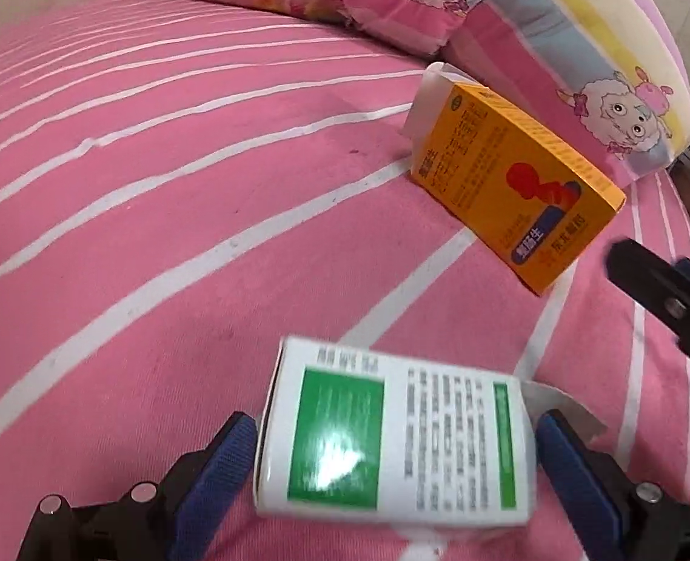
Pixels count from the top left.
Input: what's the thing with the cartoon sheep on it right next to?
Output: It's next to the orange box.
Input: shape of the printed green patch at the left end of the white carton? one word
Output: Rectangle
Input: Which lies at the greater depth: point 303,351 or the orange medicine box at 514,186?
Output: The orange medicine box at 514,186.
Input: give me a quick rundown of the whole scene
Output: Two small printed cartons, one white and green and one orange, are on a pink cloth with white stripes. The white one sits between the gripper's dark fingers, and the orange one lies further back with an end flap open. Colorful fabric with a cartoon sheep print is at the top right.
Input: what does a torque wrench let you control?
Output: How tightly a fastener is turned
